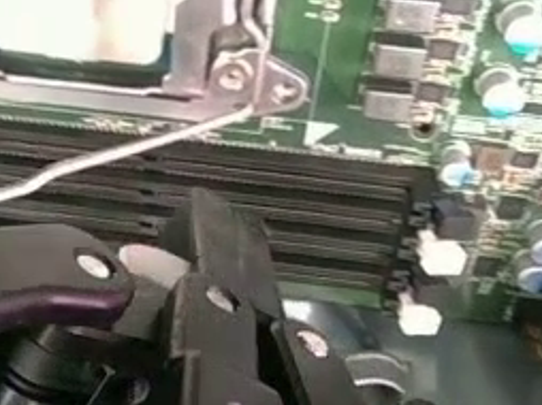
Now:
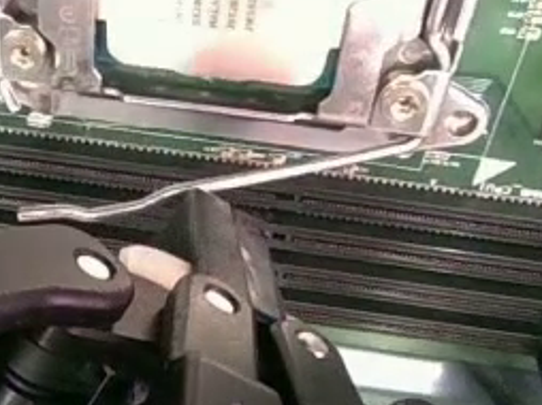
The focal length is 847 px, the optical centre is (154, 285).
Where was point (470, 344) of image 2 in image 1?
[325, 284]
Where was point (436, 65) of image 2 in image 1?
[253, 44]
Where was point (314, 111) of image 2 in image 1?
[161, 86]
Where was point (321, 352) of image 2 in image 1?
on the gripper
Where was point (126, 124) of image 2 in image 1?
[15, 100]
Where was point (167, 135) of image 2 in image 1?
[49, 108]
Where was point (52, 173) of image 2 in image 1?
out of view
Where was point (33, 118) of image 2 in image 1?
out of view
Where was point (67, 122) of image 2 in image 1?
out of view
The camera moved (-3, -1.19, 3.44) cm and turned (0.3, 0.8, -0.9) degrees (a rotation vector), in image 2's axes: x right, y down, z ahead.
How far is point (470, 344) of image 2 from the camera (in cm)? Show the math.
In image 1: (325, 284)
Lens distortion: small
Corrected for the turn = (325, 284) rotated by (-0.3, -0.8, 0.9) degrees = (313, 291)
Shift in x = 313 - 470 = -157 px
Pixels from centre = 313 - 154 = 159 px
Depth = (focal length × move right - pixels from centre × move ahead) / shift = (847 × (-3) - 159 × 3.44) / (-157) = (-2541 - 546.96) / (-157) = -3087.96 / (-157) = 19.7 cm
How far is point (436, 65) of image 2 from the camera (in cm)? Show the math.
In image 1: (253, 44)
Lens distortion: small
Corrected for the turn = (253, 44) rotated by (-0.3, -0.8, 0.9) degrees = (245, 51)
Shift in x = 245 - 436 = -191 px
Pixels from centre = 245 - 154 = 91 px
Depth = (focal length × move right - pixels from centre × move ahead) / shift = (847 × (-3) - 91 × 3.44) / (-191) = (-2541 - 313.04) / (-191) = -2854.04 / (-191) = 14.9 cm
